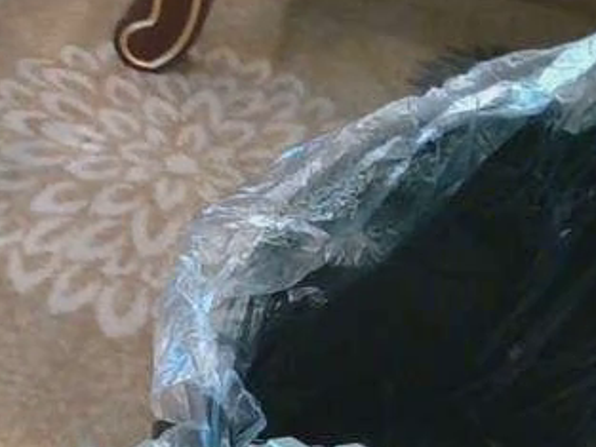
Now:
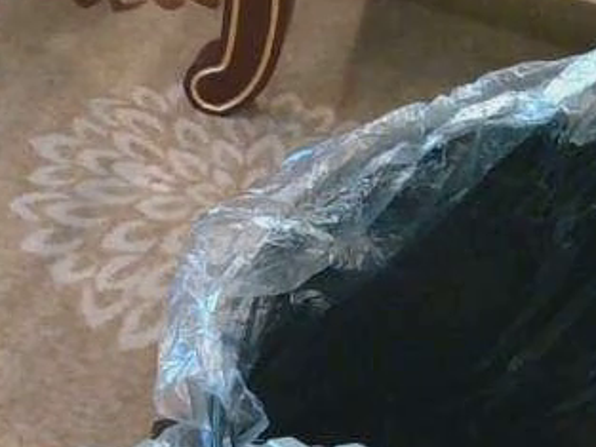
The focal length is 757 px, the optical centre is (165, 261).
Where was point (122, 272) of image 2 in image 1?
[52, 235]
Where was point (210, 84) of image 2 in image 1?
[140, 40]
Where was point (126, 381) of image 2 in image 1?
[57, 345]
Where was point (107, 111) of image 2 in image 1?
[35, 71]
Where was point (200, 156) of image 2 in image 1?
[133, 114]
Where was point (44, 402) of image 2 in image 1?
out of view
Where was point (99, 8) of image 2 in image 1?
out of view
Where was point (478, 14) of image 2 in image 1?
out of view
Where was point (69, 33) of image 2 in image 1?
out of view
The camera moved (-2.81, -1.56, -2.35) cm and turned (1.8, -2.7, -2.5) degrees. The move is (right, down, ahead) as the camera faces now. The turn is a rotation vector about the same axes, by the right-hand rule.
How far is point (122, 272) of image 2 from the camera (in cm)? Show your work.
In image 1: (52, 235)
Lens distortion: small
With the camera's turn undone = (52, 235) rotated by (-1.8, 2.7, 2.5) degrees = (89, 255)
Parallax in x = 89 - 122 = -33 px
Pixels from centre = 89 - 165 = -76 px
Depth = (focal length · move right - pixels from centre · move ahead) / parallax = (757 · (-2.81) - (-76) · (-2.35)) / (-33) = (-2127.17 - 178.6) / (-33) = -2305.77 / (-33) = 69.9 cm
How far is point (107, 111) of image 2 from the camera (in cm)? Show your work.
In image 1: (35, 71)
Lens distortion: small
With the camera's turn undone = (35, 71) rotated by (-1.8, 2.7, 2.5) degrees = (80, 93)
Parallax in x = 80 - 107 = -27 px
Pixels from centre = 80 - 165 = -85 px
Depth = (focal length · move right - pixels from centre · move ahead) / parallax = (757 · (-2.81) - (-85) · (-2.35)) / (-27) = (-2127.17 - 199.75) / (-27) = -2326.92 / (-27) = 86.2 cm
